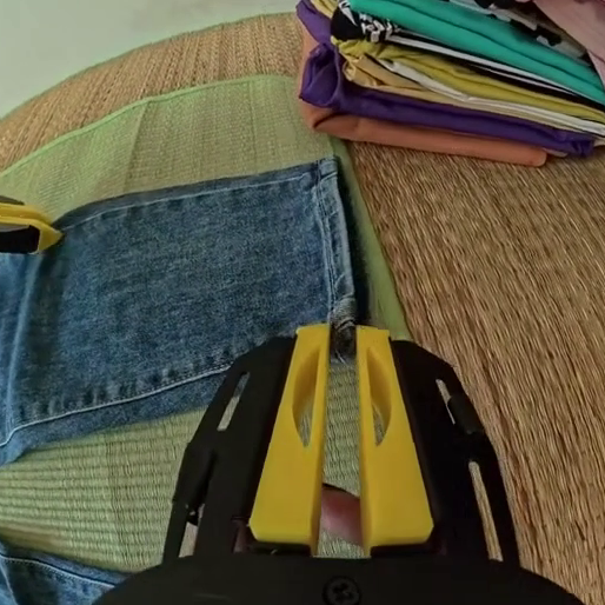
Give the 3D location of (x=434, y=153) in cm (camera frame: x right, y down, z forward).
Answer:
(12.5, -14.9, 29.3)

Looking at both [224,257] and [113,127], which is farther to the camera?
[113,127]

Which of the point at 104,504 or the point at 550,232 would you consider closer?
the point at 104,504

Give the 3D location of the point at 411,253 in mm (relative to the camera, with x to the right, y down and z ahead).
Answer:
(82, -39, 243)

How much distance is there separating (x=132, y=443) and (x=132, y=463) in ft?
0.045

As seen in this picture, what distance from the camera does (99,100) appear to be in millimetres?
436

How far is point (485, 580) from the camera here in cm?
3.7

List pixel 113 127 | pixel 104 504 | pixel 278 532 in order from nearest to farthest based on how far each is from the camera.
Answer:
pixel 278 532, pixel 104 504, pixel 113 127

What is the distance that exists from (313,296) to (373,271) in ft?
0.157

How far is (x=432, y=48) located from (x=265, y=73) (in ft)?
0.867

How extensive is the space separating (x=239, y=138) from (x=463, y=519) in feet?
1.189

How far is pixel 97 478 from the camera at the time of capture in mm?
189

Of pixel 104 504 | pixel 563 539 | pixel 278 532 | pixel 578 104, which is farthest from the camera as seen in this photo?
pixel 578 104

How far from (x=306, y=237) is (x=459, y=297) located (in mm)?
123

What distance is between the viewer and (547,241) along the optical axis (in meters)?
0.235

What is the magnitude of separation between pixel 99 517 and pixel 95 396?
0.285 ft

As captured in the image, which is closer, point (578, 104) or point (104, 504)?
point (104, 504)

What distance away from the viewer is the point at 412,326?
8.47 inches

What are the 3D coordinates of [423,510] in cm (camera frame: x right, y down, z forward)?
(2.4, 4.3, 5.6)

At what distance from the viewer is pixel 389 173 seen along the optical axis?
0.933 ft

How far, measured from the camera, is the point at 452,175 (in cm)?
27.7

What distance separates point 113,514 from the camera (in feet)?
0.580

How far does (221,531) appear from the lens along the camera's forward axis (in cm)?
5.6
